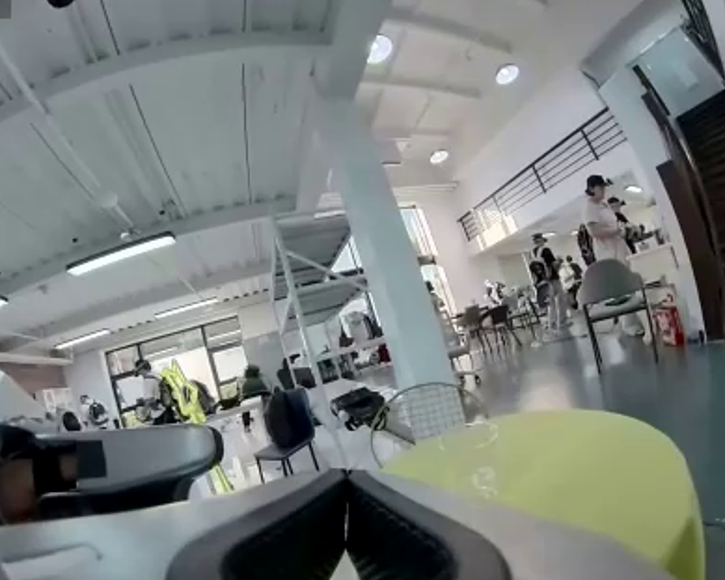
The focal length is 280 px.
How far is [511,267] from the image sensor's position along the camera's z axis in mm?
7354

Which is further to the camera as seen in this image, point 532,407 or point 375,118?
point 375,118

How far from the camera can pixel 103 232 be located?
7.433ft

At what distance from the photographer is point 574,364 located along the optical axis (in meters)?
2.20

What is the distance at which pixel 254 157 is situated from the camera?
234.1cm

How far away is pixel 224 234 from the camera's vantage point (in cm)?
332.5

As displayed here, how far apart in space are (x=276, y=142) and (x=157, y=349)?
3821 mm

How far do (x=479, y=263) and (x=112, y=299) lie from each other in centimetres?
803.3

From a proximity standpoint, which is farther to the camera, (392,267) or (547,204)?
(547,204)

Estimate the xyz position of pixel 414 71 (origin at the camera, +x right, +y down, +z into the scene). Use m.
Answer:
(1.129, -4.716, 5.413)

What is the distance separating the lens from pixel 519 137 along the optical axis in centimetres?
593.4

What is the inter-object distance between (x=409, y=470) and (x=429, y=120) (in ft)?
26.99

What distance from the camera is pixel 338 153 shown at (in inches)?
64.01

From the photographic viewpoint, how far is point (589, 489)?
303 millimetres

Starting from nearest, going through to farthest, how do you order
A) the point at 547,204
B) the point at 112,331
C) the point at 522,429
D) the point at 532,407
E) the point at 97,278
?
the point at 522,429 → the point at 532,407 → the point at 97,278 → the point at 112,331 → the point at 547,204

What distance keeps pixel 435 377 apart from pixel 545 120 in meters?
6.69

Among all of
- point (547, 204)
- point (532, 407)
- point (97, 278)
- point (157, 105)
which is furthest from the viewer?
point (547, 204)

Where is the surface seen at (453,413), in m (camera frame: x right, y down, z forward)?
(0.501, 0.654, 1.396)

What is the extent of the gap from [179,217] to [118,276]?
5.108 feet

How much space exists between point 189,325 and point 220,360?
0.81m

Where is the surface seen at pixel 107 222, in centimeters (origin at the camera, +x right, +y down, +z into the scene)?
(-246.6, -74.2, 218.7)

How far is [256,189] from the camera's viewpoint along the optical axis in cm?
278.4

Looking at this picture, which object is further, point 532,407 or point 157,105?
point 532,407
